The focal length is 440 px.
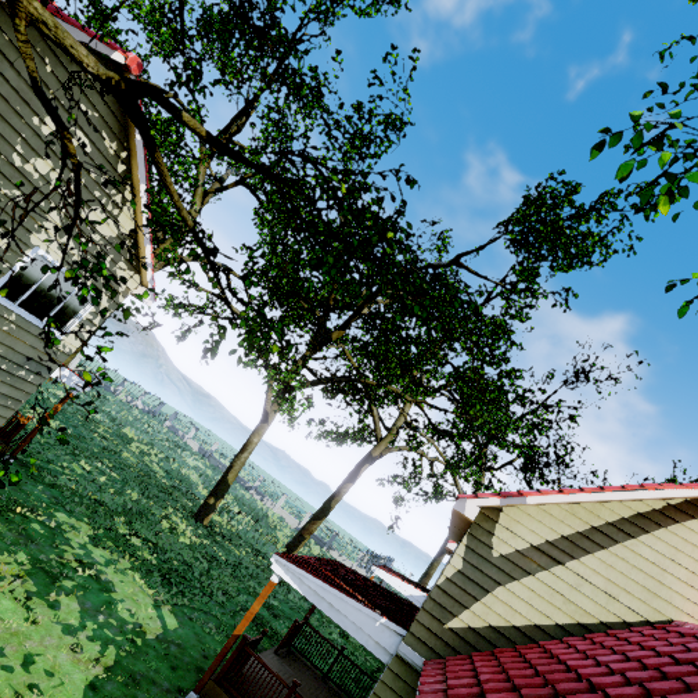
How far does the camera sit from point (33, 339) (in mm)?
11107

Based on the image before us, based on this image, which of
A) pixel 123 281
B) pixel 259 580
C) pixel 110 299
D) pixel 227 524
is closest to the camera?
pixel 123 281

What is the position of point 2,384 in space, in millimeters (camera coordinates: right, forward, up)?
(-7995, 10974, -903)

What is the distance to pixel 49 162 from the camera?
32.1 ft

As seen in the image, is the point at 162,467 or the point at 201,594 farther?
the point at 162,467

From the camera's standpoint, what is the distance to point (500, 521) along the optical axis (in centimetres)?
883

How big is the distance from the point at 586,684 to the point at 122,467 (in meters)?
22.9

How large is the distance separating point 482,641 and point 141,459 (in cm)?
2455

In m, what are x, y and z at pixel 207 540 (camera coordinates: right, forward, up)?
(-6.19, 19.56, -8.59)

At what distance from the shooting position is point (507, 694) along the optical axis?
4922 millimetres

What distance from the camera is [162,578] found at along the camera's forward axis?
13393 mm

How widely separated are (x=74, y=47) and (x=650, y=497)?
10.8 m

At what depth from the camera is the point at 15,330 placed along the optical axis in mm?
10700

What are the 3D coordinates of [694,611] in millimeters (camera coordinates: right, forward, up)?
(6490, 7425, -4933)

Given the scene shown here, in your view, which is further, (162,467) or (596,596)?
(162,467)

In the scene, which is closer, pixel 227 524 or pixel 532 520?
pixel 532 520

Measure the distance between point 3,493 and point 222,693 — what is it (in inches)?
313

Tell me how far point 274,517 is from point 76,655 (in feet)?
105

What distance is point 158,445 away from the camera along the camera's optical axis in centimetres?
3400

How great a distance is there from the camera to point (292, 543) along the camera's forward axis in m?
28.0

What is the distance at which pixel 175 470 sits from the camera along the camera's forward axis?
96.9 feet

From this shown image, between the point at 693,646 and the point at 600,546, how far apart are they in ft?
9.01

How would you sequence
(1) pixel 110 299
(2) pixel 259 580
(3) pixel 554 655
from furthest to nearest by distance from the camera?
(2) pixel 259 580 > (1) pixel 110 299 > (3) pixel 554 655
